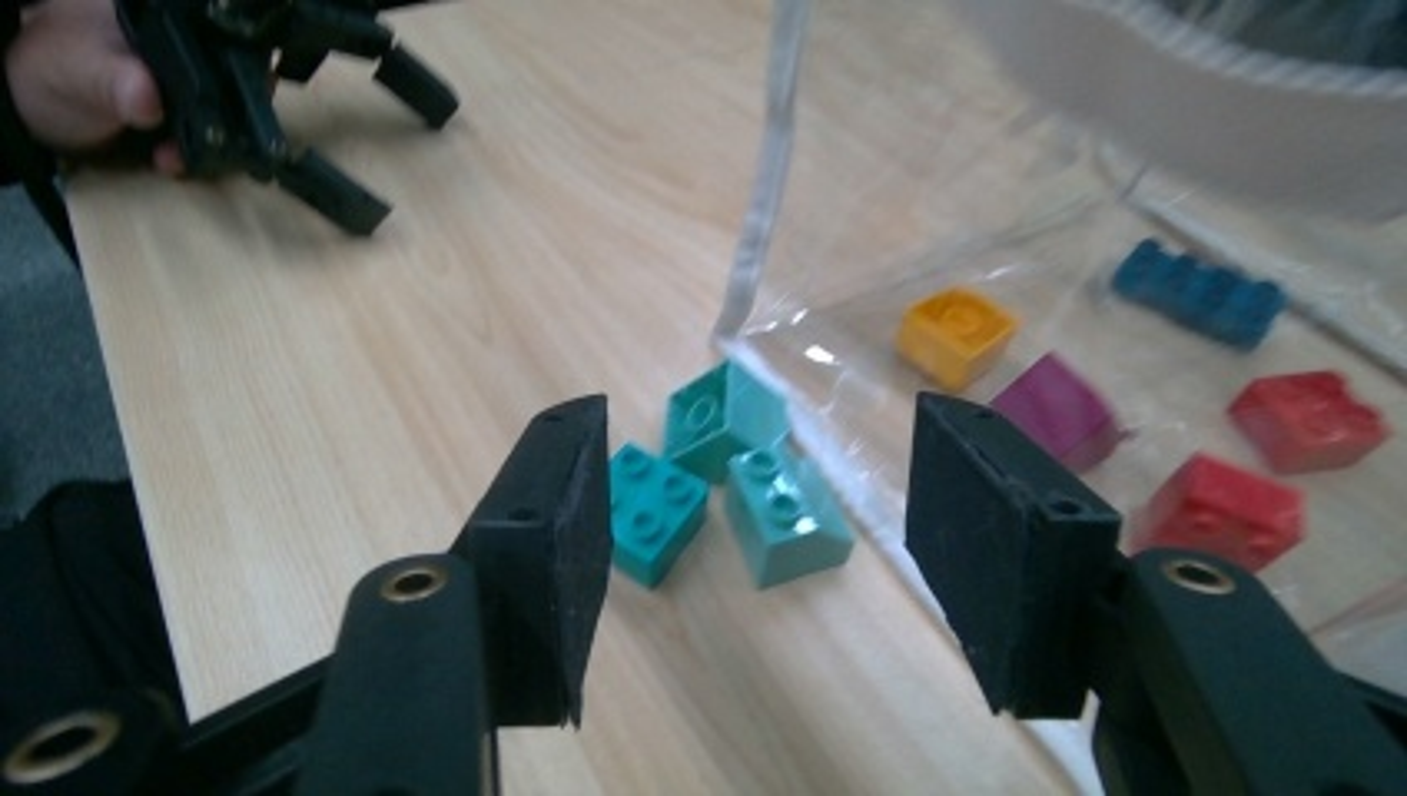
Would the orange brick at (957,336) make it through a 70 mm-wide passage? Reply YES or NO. YES
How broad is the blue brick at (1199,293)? ~30 mm
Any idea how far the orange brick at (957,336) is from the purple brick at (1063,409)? ~45 mm
